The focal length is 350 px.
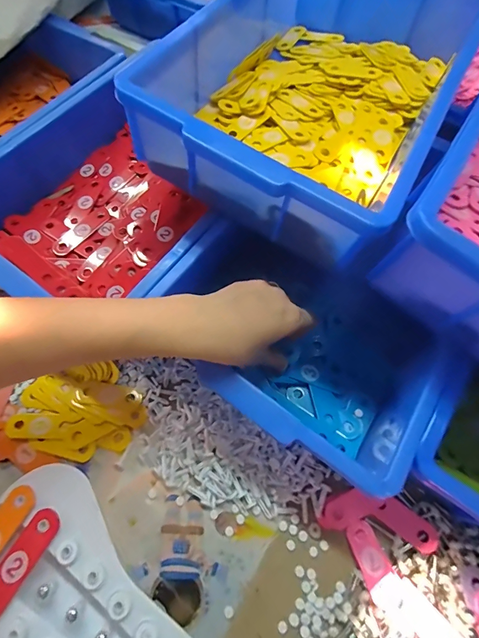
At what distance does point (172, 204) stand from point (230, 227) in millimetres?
101

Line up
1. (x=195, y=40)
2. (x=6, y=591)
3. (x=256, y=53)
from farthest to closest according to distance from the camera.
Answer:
(x=256, y=53), (x=195, y=40), (x=6, y=591)

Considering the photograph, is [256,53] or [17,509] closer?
[17,509]

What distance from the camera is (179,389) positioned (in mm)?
366

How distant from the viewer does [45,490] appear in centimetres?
30.3

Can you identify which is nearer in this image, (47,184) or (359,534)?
(359,534)

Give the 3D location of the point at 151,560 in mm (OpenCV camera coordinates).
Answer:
(-76, 204, 317)

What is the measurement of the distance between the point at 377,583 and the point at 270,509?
10.0 cm

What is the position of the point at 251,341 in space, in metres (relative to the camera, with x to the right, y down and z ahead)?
(0.008, 0.015, 0.264)

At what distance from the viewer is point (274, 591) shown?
0.315m

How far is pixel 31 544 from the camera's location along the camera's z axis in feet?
0.932

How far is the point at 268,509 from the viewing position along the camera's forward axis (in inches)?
13.03

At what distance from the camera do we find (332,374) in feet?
1.216

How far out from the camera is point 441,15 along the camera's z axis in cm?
38.0

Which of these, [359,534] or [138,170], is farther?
[138,170]

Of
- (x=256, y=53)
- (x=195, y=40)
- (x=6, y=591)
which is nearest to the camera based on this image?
(x=6, y=591)

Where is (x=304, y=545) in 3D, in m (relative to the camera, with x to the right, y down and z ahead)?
(0.056, 0.195, 0.328)

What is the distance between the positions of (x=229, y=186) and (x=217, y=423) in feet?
0.720

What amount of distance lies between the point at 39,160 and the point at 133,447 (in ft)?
1.124

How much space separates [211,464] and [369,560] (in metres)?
0.154

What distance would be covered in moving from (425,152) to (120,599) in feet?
1.329

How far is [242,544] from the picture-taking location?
32.6 centimetres

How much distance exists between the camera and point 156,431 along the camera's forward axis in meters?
0.352
